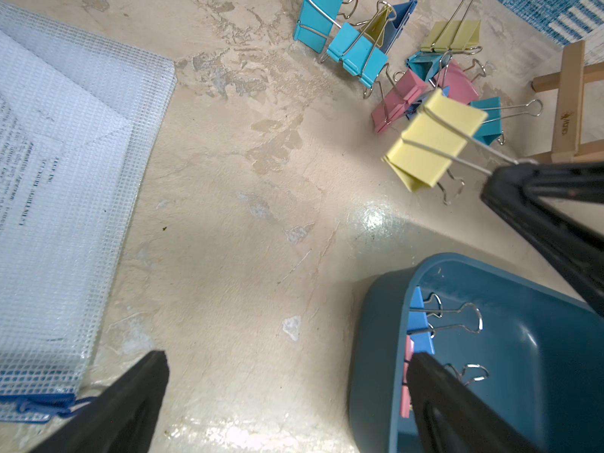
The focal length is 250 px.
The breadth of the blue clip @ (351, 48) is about 1.3 inches.
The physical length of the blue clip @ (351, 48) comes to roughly 1.9 inches.
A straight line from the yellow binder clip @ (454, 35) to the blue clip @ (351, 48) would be 6.1 inches long.
